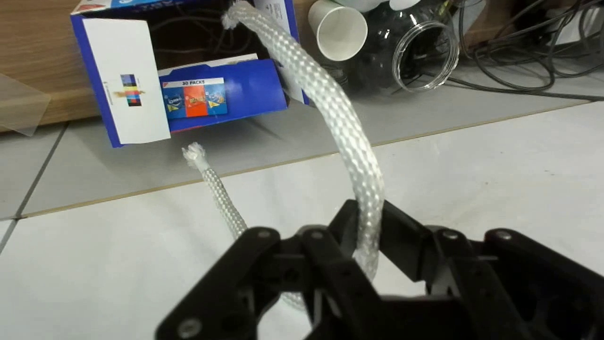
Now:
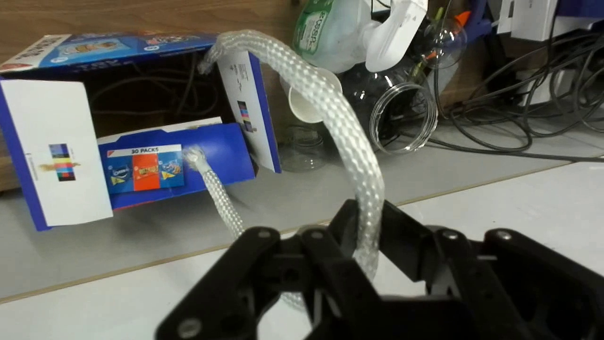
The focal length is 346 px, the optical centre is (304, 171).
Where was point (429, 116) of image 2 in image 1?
[450, 55]
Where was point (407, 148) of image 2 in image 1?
[428, 86]
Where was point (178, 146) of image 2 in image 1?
[221, 79]
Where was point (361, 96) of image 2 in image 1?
[386, 35]
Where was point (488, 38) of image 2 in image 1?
out of view
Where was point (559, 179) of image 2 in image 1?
[574, 117]
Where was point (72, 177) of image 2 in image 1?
[139, 103]
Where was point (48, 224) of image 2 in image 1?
[121, 142]
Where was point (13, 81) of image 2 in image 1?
[92, 19]
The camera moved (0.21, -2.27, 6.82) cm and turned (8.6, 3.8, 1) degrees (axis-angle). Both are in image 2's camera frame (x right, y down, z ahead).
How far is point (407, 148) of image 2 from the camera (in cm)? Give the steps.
Match in image 1: (428, 86)
Lens distortion: small
Corrected for the turn = (428, 86) rotated by (-8.6, -3.8, -1) degrees = (399, 139)
Parallax in y = 139 - 148 = -9 px, too small to triangulate
Depth by eye ≈ 61.3 cm
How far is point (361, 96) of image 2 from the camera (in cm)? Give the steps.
Match in image 1: (386, 35)
Lens distortion: small
Corrected for the turn = (386, 35) rotated by (-8.6, -3.8, -1) degrees = (357, 92)
Parallax in x = 357 - 361 = -4 px, too small to triangulate
Depth by eye ≈ 60.6 cm
